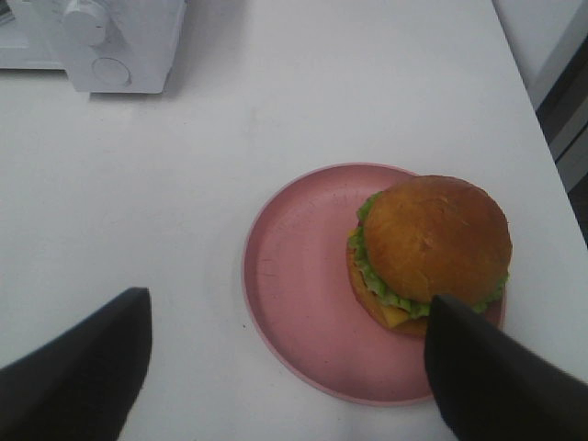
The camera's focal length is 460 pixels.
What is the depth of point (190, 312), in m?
0.376
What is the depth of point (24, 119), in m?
0.487
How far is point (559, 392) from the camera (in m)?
0.075
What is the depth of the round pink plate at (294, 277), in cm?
38.8
